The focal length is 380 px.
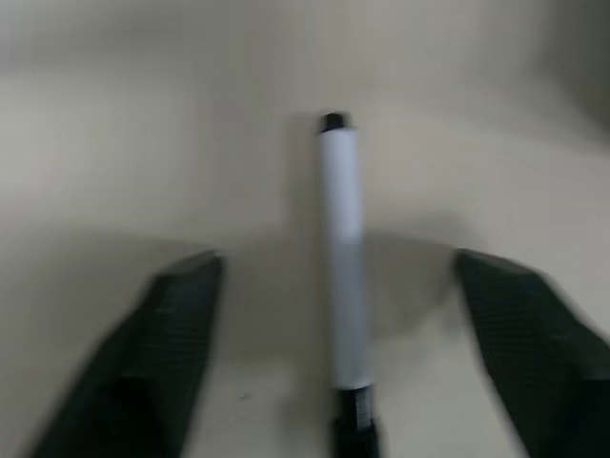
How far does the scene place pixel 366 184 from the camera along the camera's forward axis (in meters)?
0.105

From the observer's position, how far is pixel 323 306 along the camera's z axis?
0.103m

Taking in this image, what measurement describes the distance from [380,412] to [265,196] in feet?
0.214

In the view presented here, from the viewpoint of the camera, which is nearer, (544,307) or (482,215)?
(544,307)

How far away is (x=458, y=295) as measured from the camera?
10.3 centimetres

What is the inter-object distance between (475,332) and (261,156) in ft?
0.237

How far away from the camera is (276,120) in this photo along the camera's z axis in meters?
0.108

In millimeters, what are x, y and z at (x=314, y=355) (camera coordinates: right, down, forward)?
(2, 34, 101)

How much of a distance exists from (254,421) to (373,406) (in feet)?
0.102

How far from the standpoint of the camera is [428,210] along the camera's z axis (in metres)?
0.105

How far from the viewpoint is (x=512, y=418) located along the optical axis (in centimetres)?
7.6

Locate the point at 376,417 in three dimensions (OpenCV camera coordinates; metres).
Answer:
(0.018, 0.048, 0.096)

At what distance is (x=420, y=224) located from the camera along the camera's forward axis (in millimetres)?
105

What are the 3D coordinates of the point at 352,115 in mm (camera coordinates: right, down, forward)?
(13, -32, 107)

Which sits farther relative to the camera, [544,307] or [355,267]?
[355,267]

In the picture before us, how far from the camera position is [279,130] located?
0.107 meters

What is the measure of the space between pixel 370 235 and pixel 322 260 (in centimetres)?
1.5

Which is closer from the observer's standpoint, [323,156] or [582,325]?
[582,325]

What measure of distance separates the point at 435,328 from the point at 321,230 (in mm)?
40

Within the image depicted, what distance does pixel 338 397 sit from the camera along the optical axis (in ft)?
0.313
